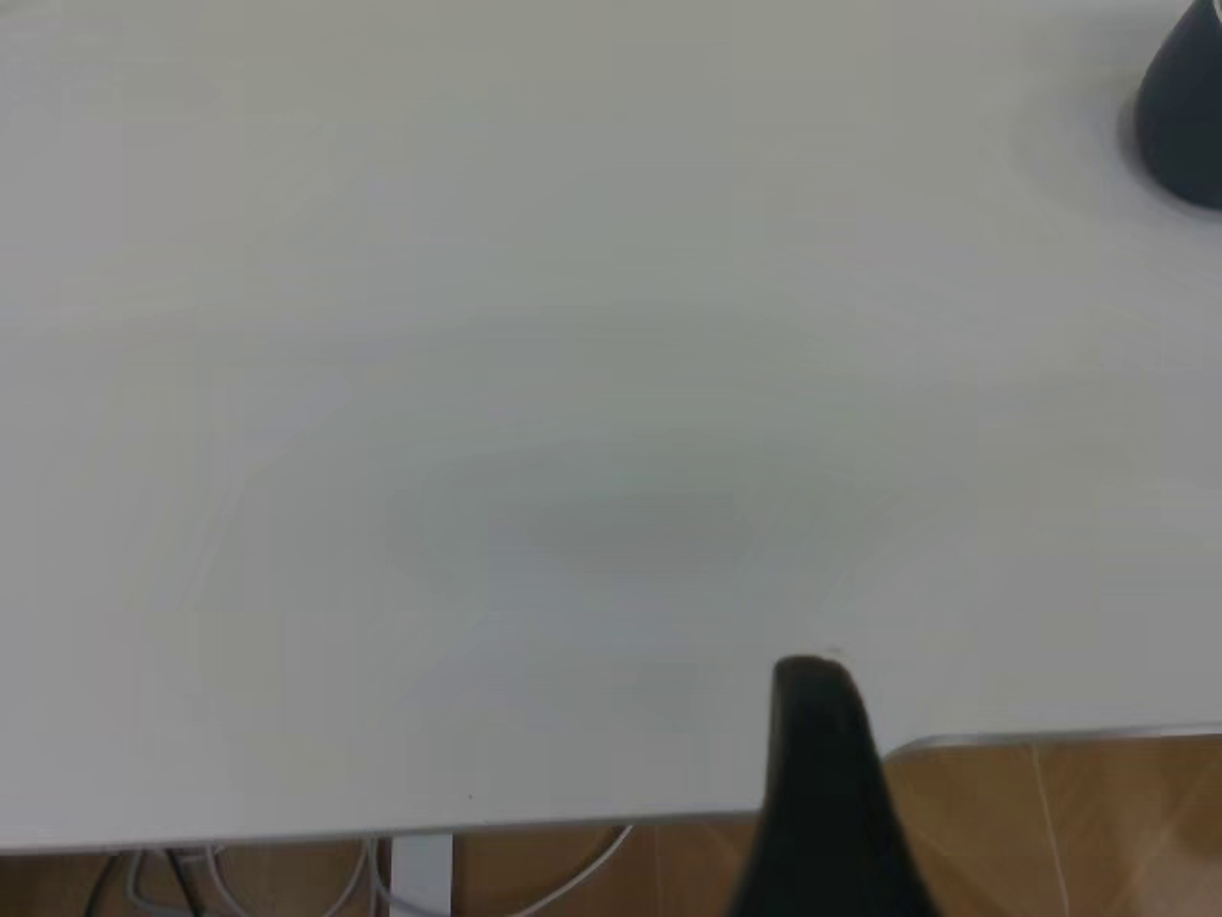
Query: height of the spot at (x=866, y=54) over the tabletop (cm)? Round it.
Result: 0 centimetres
